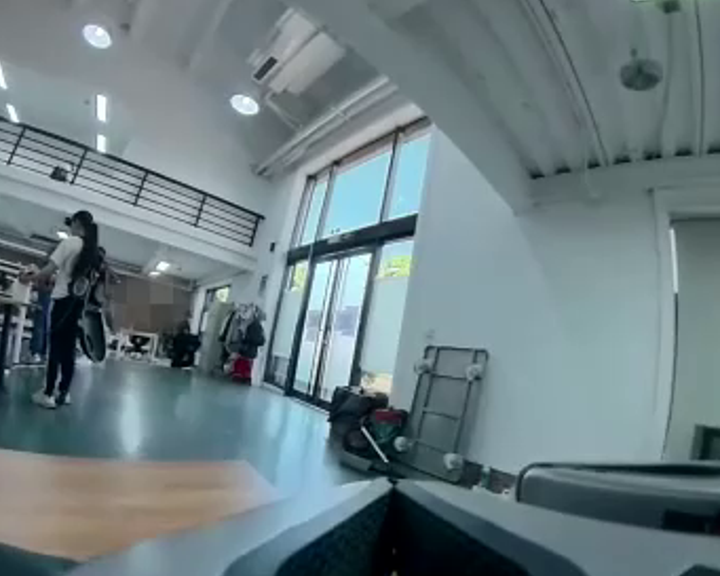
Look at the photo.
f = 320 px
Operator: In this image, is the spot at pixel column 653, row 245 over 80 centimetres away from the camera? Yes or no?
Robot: Yes
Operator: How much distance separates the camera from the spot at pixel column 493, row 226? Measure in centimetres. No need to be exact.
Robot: I'd say 270 centimetres.
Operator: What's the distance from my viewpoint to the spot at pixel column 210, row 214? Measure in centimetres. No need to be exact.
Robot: Somewhere near 533 centimetres.
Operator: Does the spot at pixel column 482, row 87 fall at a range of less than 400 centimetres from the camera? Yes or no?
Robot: Yes
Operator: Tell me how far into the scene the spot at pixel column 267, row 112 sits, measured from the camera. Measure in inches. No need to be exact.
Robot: The spot at pixel column 267, row 112 sits about 207 inches away.
